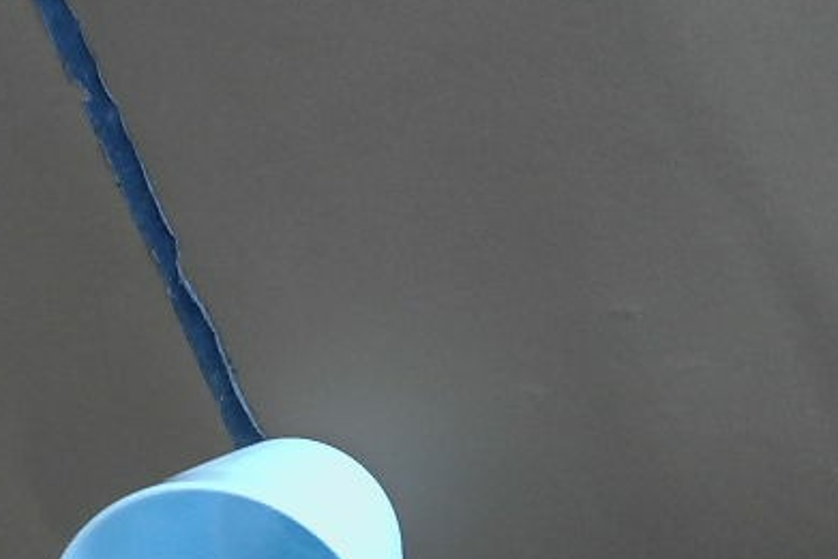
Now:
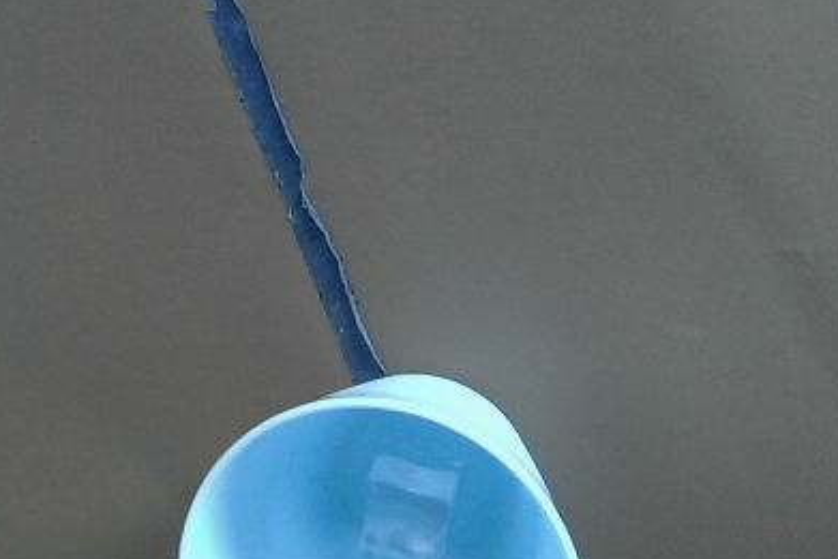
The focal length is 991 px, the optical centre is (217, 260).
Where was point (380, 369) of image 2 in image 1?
[258, 433]
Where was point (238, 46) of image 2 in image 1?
[113, 134]
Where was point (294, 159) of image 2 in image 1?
[169, 239]
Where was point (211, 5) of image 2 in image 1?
[85, 96]
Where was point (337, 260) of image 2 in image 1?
[214, 332]
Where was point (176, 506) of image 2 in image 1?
out of view
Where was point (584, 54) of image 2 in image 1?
[424, 133]
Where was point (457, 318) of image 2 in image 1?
[325, 383]
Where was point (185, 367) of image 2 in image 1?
[80, 437]
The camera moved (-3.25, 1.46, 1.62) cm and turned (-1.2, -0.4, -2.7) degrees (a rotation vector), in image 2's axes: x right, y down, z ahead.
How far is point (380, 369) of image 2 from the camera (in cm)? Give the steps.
Match in image 1: (258, 433)
Lens distortion: small
With the camera's turn undone = (258, 433) rotated by (1.2, 0.4, 2.7) degrees = (257, 414)
Parallax in x = 257 - 380 = -123 px
Pixels from centre = 257 - 217 = 40 px
Depth = (focal length * move right - pixels from centre * move ahead) / parallax = (991 * (-3.25) - 40 * 1.62) / (-123) = (-3220.75 - 64.8) / (-123) = -3285.55 / (-123) = 26.7 cm
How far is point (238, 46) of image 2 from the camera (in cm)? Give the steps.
Match in image 1: (113, 134)
Lens distortion: small
With the camera's turn undone = (113, 134) rotated by (1.2, 0.4, 2.7) degrees = (126, 108)
Parallax in x = 126 - 238 = -112 px
Pixels from centre = 126 - 217 = -91 px
Depth = (focal length * move right - pixels from centre * move ahead) / parallax = (991 * (-3.25) - (-91) * 1.62) / (-112) = (-3220.75 - (-147.42)) / (-112) = -3073.33 / (-112) = 27.4 cm
